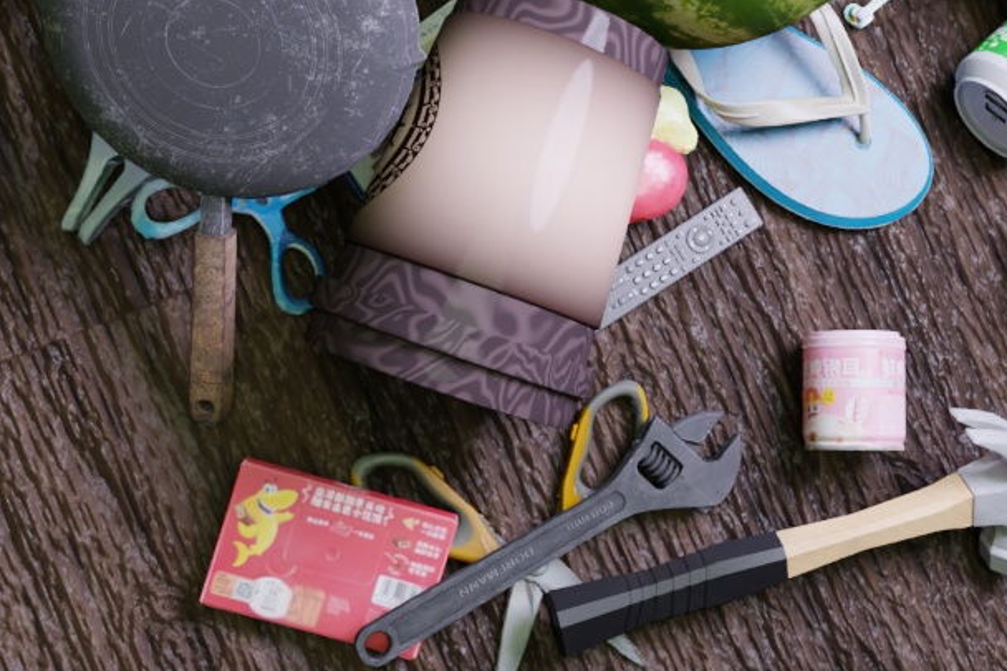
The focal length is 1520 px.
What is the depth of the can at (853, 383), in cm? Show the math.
Endpoints: (853, 329), (853, 451)
Physical span ≈ 7.9 cm
Span in the image = 451 - 329 = 122 px
Depth = focal length * physical span / span in the image = 1520 * 7.9 / 122 = 98.4 cm
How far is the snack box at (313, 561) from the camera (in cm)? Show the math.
Endpoints: (222, 518), (442, 577)
Physical span ≈ 13.6 cm
Span in the image = sqrt((442 - 222)^2 + (577 - 518)^2) = 228 px
Depth = focal length * physical span / span in the image = 1520 * 13.6 / 228 = 90.7 cm
